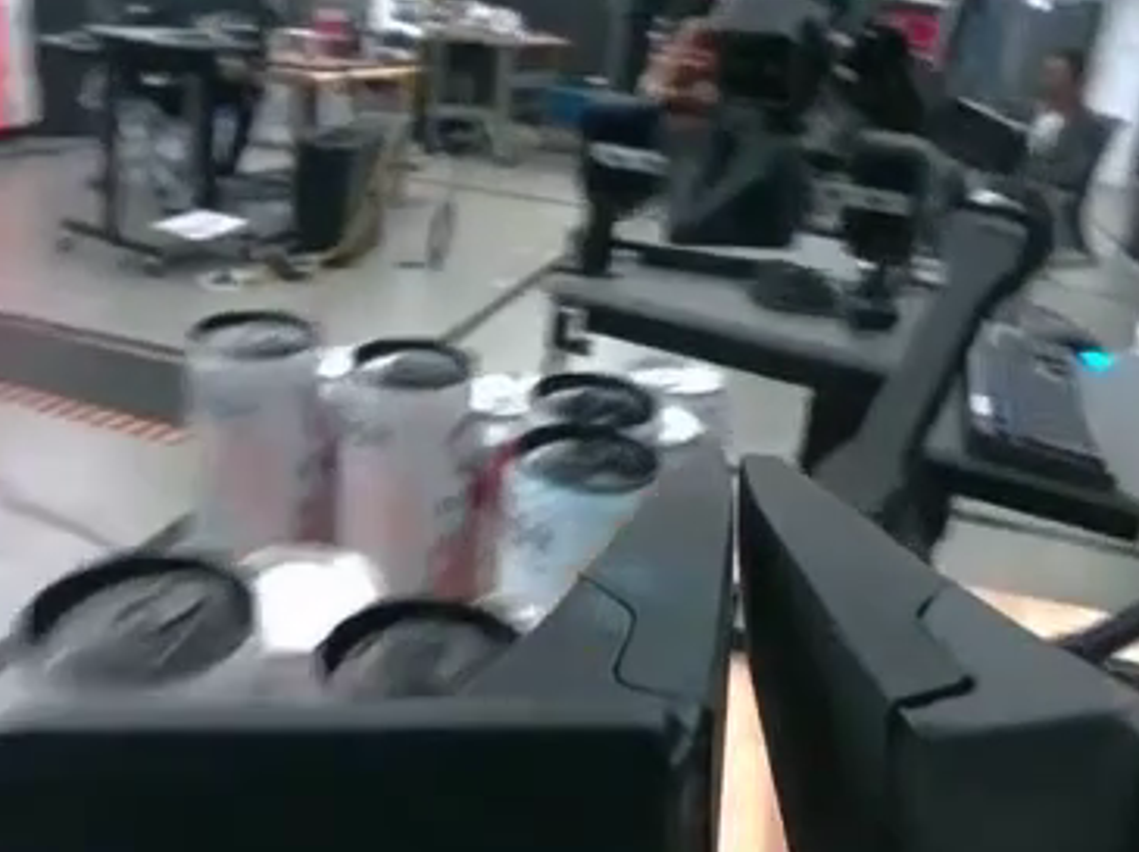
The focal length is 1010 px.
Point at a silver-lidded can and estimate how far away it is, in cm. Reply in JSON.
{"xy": [138, 625], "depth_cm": 23.9}
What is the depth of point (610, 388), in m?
0.429
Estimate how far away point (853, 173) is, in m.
0.486
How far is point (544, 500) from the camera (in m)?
0.336
